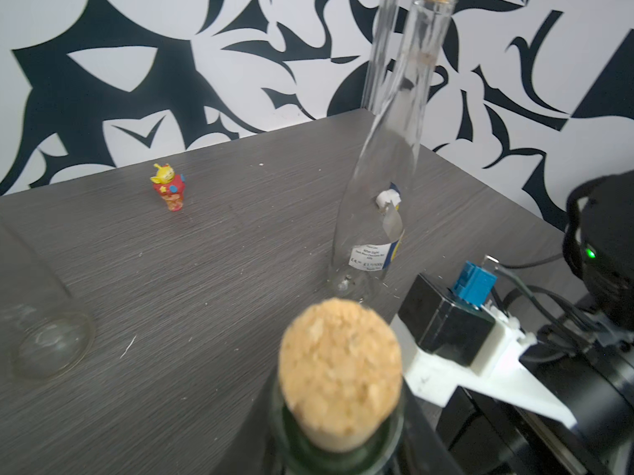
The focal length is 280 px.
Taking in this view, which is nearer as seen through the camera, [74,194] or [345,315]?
[345,315]

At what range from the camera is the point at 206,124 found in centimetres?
58.0

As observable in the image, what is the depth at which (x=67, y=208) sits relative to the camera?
43.6 cm

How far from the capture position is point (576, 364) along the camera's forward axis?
0.144 m

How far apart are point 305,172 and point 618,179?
0.484 meters

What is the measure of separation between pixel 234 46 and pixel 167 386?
1.764ft

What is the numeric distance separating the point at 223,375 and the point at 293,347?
0.279 meters

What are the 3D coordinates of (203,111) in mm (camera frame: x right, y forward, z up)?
(-226, 561, 239)

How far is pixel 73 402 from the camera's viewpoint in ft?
0.921

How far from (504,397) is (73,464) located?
1.092 feet

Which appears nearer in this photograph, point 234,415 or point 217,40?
point 234,415

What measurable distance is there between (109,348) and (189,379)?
0.094 m

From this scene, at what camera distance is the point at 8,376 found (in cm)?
28.9

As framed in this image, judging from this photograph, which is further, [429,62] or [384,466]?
[429,62]

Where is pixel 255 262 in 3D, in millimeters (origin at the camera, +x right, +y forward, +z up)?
(-85, 404, -33)

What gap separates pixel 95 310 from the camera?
339 millimetres

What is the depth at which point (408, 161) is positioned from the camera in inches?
9.48

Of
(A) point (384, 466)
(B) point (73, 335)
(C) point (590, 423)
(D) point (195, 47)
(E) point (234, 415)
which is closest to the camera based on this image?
(A) point (384, 466)

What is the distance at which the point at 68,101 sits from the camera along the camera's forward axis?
1.423 ft

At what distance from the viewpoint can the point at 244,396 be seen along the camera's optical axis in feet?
0.967

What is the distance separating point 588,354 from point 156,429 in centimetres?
33.4

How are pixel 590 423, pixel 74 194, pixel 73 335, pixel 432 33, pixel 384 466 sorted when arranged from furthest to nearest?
pixel 74 194, pixel 73 335, pixel 432 33, pixel 590 423, pixel 384 466

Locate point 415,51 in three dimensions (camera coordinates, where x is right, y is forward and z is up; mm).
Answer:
(69, 187, 123)
